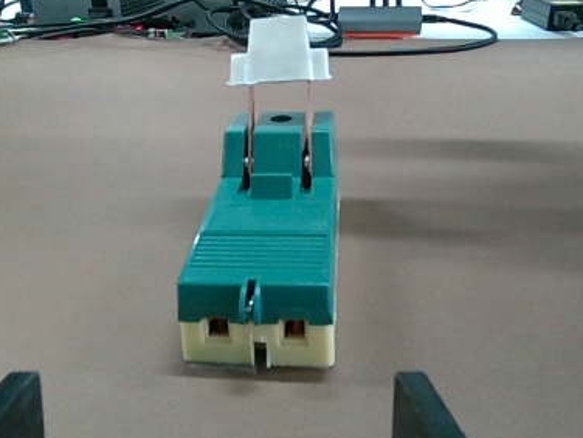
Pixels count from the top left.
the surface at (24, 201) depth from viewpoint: 28.5 cm
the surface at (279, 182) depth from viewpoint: 21.0 cm
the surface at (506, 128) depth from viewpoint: 37.0 cm
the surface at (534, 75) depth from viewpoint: 48.7 cm
